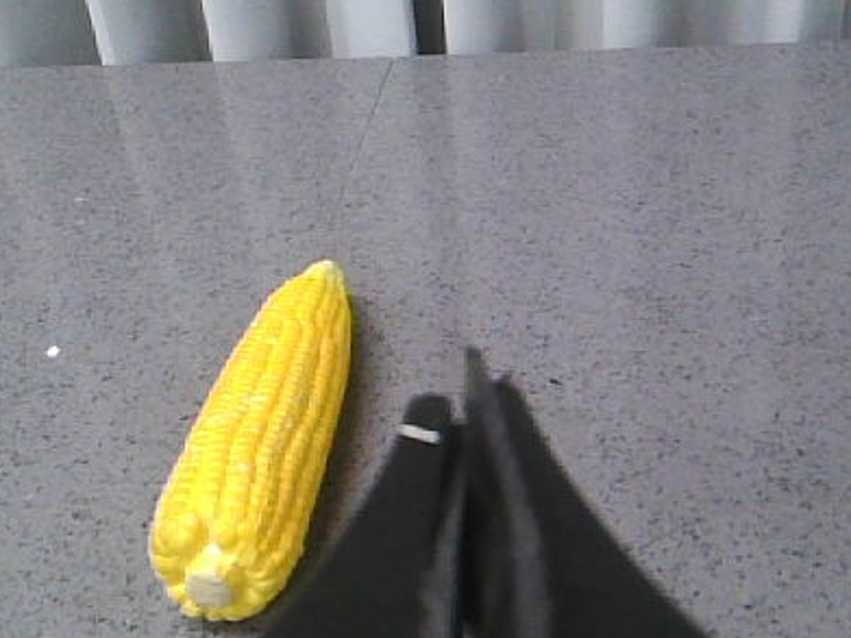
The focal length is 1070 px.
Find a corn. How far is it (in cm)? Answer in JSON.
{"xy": [236, 499], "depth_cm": 34.2}
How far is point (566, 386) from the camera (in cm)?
44.8
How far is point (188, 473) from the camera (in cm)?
35.2
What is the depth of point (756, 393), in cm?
43.6
